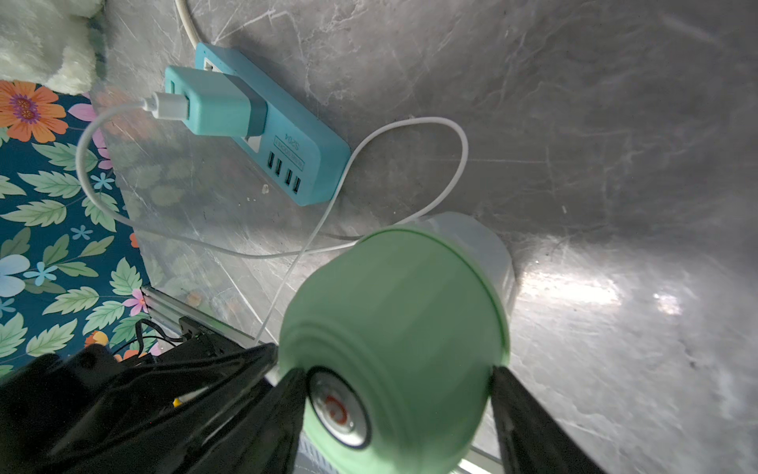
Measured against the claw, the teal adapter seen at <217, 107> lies left.
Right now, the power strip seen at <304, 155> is 147 millimeters from the gripper tips.
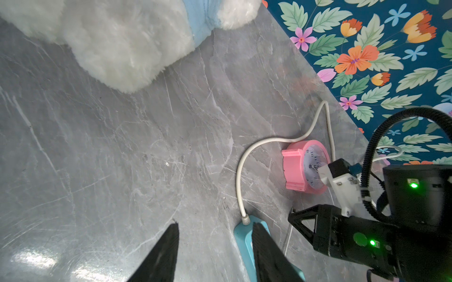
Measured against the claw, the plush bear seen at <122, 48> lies left.
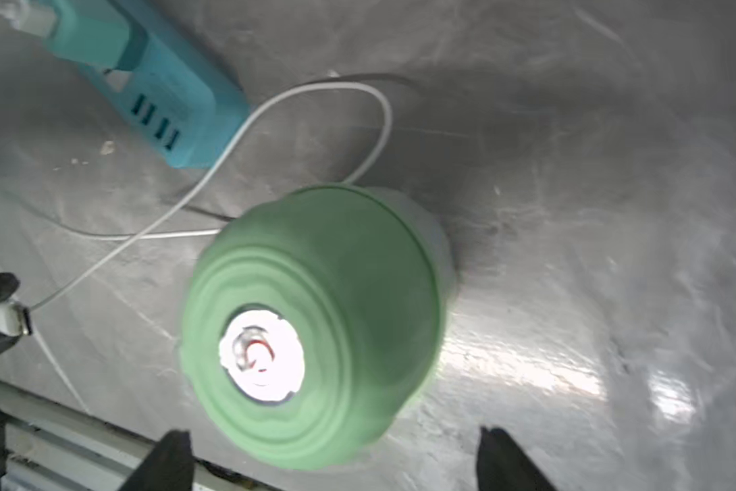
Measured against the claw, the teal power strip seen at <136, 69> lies left.
